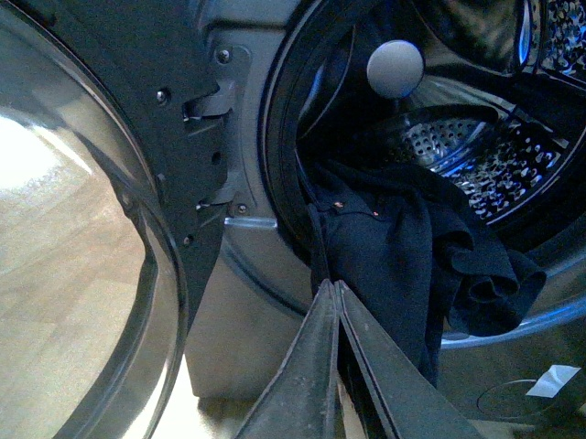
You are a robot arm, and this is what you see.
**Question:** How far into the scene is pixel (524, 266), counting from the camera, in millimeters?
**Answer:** 386 millimeters

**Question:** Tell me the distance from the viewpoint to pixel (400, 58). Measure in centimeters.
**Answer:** 67.0 centimeters

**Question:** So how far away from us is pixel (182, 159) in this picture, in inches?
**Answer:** 10.6 inches

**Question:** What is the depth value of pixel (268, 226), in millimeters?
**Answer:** 392 millimeters

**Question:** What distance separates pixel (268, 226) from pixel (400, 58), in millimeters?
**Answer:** 472 millimeters

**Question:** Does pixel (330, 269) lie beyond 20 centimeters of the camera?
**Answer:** yes

